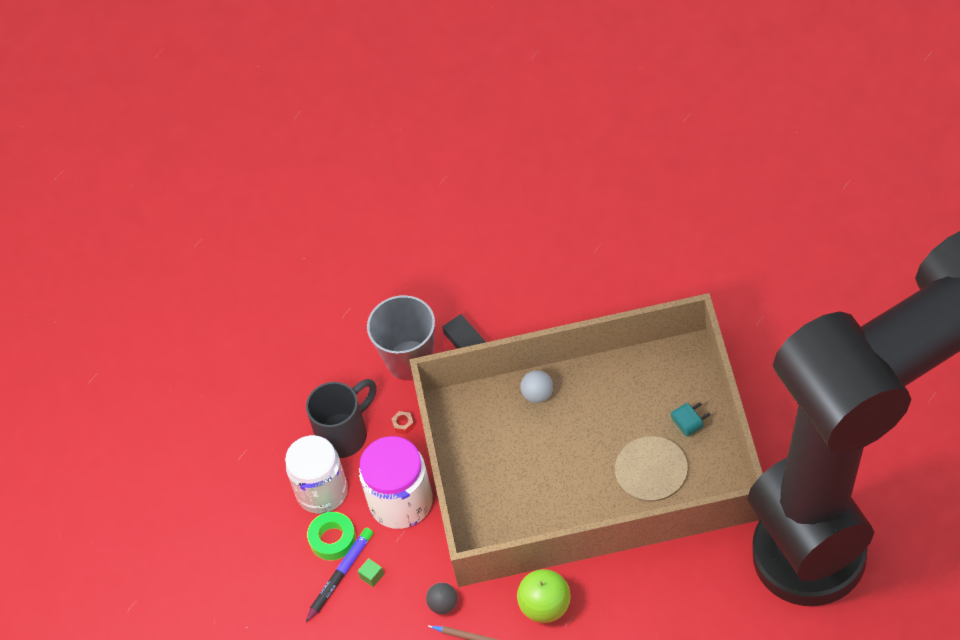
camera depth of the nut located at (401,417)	10.3 ft.
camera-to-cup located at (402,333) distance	10.5 ft.
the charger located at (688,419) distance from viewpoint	10.1 ft.
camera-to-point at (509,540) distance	10.0 ft.
